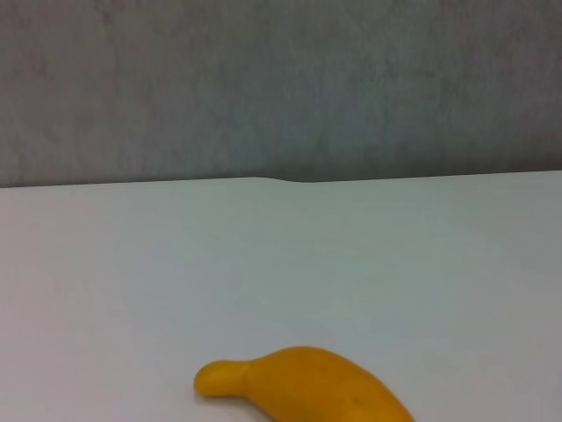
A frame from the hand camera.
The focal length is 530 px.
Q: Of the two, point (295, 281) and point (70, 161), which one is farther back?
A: Point (70, 161)
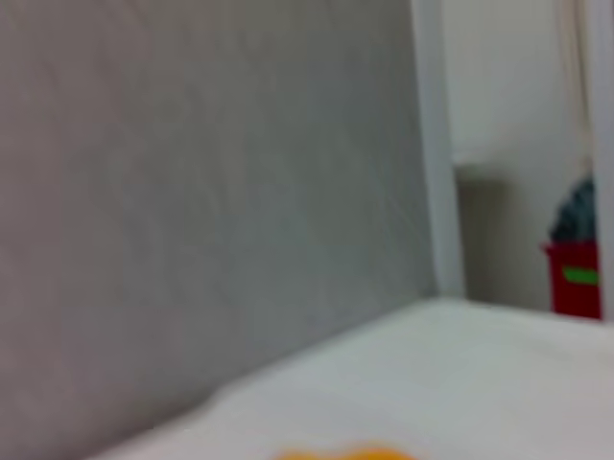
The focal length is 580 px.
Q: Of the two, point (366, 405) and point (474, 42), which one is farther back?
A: Point (474, 42)
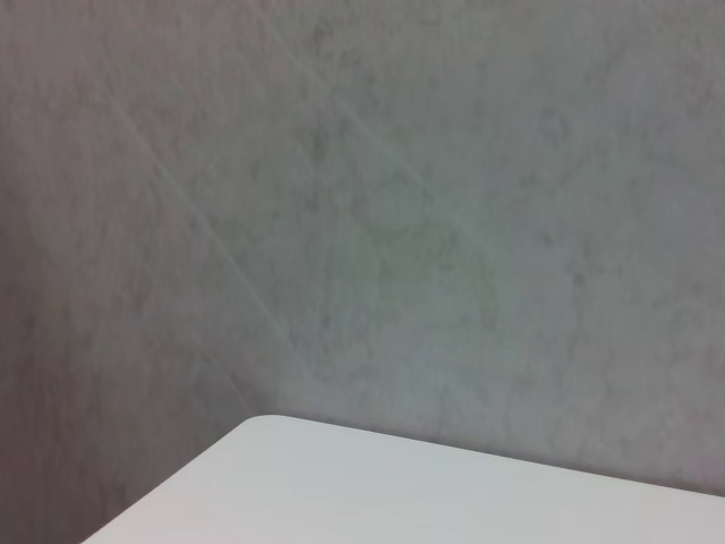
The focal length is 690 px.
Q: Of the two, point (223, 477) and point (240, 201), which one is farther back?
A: Point (240, 201)
